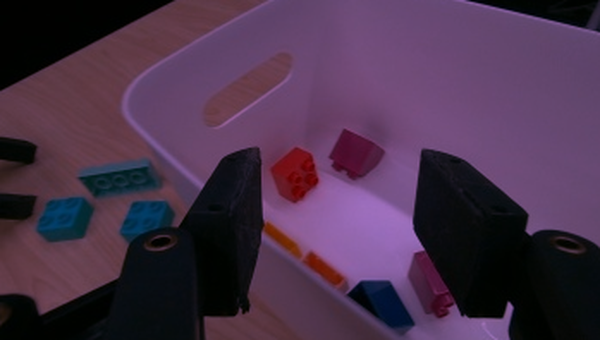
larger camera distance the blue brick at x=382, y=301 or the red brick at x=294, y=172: the red brick
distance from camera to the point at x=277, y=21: 25 centimeters
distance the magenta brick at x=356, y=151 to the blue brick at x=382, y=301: 12 centimeters
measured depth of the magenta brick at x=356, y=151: 31 centimeters
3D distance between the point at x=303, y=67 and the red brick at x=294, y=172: 8 centimeters
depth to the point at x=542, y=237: 7 centimeters
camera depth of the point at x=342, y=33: 28 centimeters
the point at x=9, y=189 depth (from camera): 37 centimeters
